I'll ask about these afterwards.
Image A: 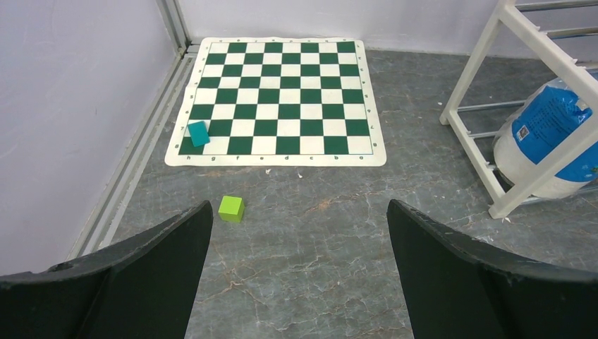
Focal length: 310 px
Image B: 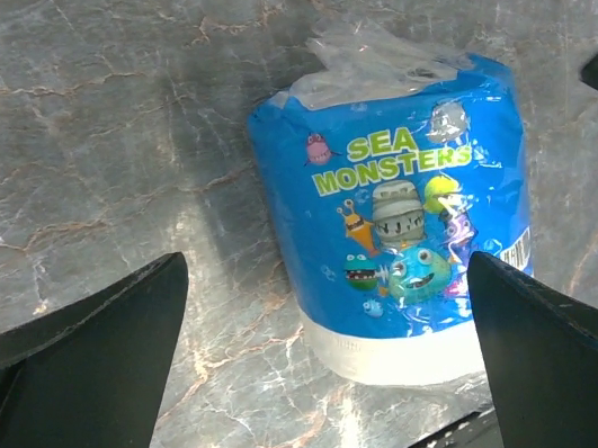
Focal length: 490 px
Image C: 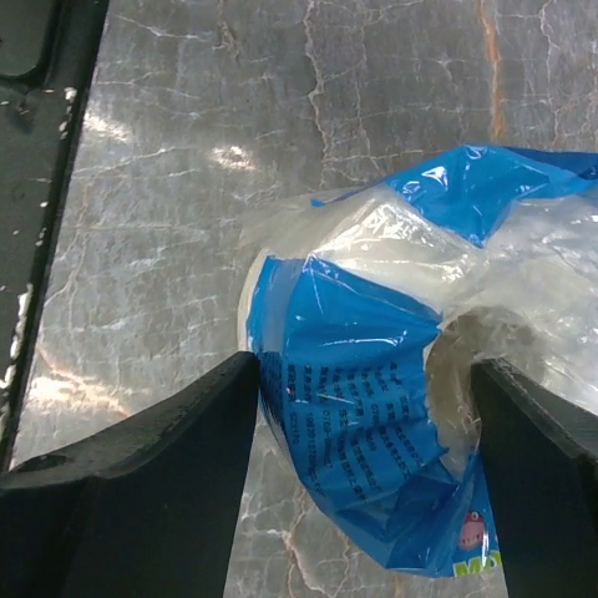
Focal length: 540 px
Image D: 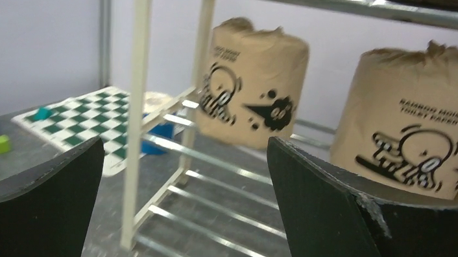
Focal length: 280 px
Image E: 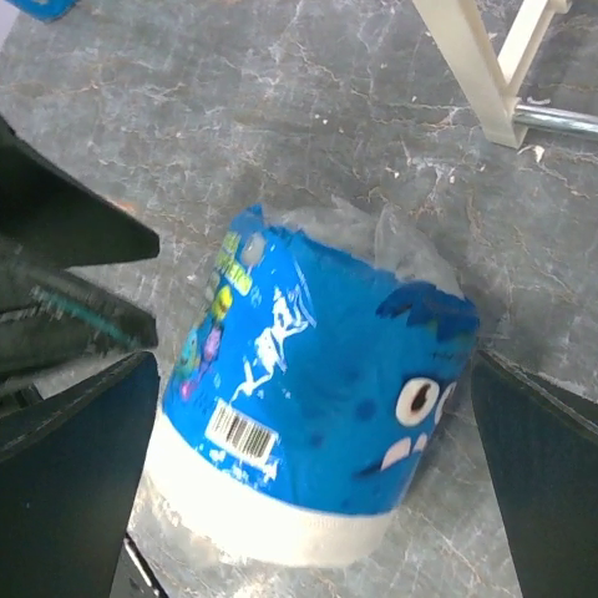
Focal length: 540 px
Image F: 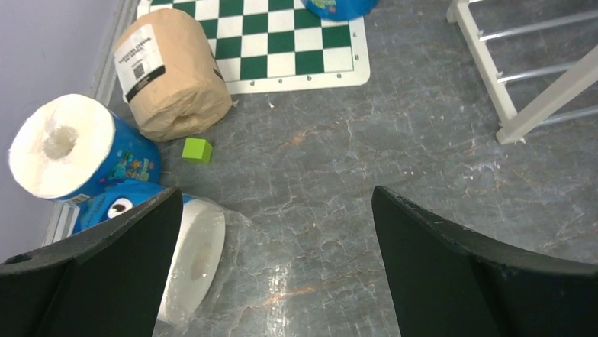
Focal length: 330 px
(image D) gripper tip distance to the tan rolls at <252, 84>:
141 millimetres
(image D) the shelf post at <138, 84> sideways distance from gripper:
Left: 50 millimetres
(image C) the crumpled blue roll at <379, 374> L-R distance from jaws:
Right: 4 millimetres
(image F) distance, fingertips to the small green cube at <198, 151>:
253 millimetres
